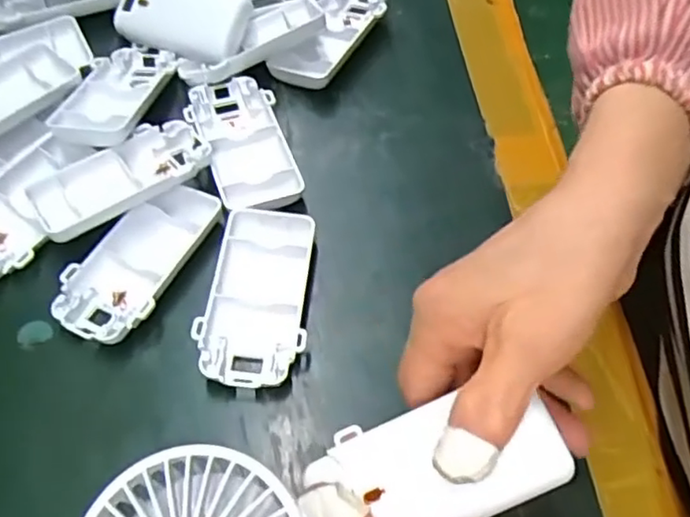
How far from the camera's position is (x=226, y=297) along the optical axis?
0.30 metres

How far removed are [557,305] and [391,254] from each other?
142mm

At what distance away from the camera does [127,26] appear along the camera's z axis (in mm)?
411

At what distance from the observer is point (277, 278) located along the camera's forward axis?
1.033 feet

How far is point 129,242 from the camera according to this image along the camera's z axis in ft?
1.07

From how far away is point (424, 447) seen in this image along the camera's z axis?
223 millimetres

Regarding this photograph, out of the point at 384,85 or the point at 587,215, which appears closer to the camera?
the point at 587,215

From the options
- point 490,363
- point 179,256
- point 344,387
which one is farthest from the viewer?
point 179,256

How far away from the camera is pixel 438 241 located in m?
0.34

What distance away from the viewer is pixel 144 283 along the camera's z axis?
0.32 m

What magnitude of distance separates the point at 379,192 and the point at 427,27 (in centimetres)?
14.8

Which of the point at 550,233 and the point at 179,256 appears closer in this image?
the point at 550,233

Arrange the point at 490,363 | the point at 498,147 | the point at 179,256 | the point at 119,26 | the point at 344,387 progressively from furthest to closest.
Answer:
the point at 119,26 > the point at 498,147 > the point at 179,256 > the point at 344,387 > the point at 490,363

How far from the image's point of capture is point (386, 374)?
305mm

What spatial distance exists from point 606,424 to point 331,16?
0.31 m

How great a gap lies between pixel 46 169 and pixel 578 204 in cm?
28.2

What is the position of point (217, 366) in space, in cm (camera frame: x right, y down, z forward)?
(-5.8, 4.9, 28.5)

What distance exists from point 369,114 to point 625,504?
25.0 centimetres

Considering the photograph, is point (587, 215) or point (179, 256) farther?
point (179, 256)

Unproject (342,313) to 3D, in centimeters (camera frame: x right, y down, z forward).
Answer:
(-0.1, 2.8, 31.9)

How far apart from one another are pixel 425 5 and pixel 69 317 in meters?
0.31

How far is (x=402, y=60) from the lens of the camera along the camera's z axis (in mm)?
416

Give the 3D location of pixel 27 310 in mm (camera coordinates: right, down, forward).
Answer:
(-161, 26, 319)
